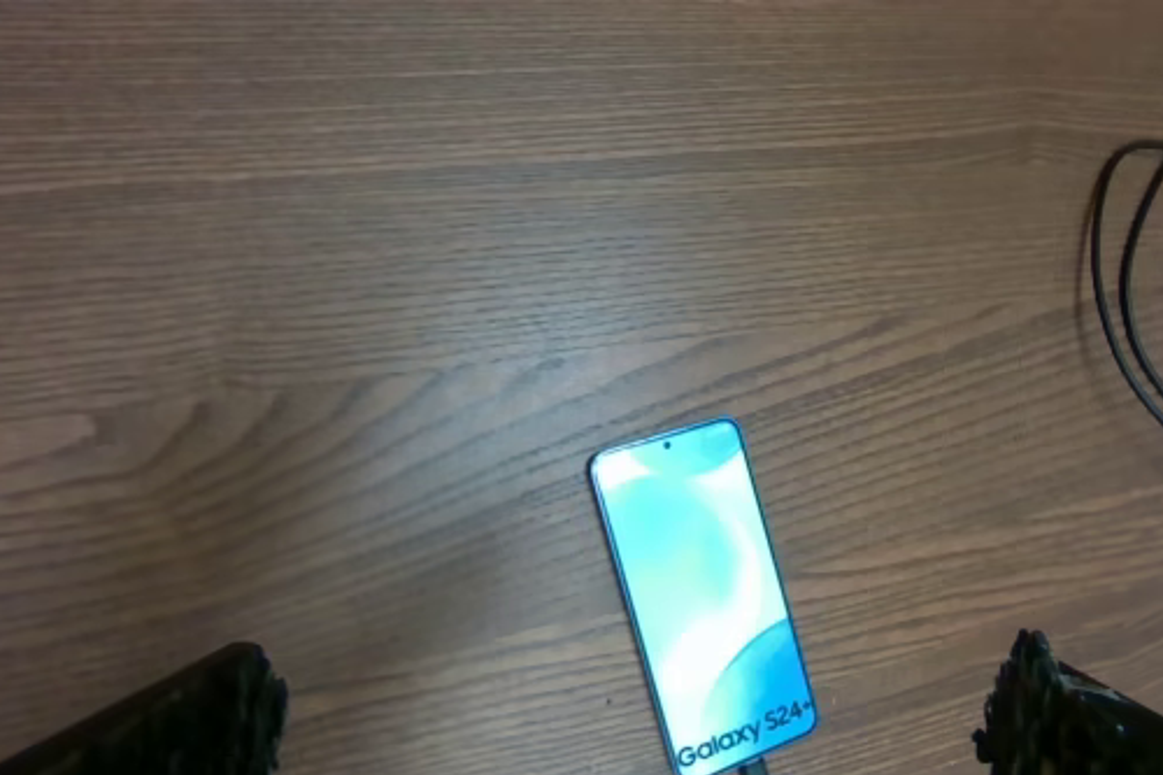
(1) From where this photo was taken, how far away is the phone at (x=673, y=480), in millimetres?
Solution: 352 mm
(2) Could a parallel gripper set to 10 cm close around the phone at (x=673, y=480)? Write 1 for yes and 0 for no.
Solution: 1
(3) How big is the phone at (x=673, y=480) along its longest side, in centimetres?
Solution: 15.7 cm
